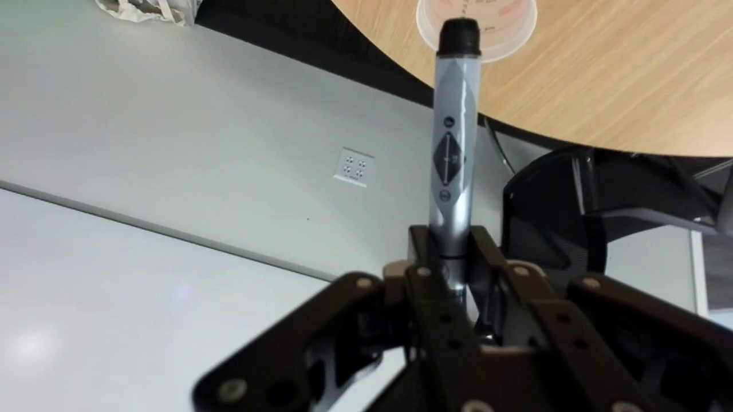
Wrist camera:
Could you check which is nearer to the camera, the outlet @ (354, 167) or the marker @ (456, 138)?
marker

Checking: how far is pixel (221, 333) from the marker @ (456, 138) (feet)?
3.9

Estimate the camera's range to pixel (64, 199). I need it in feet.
3.9

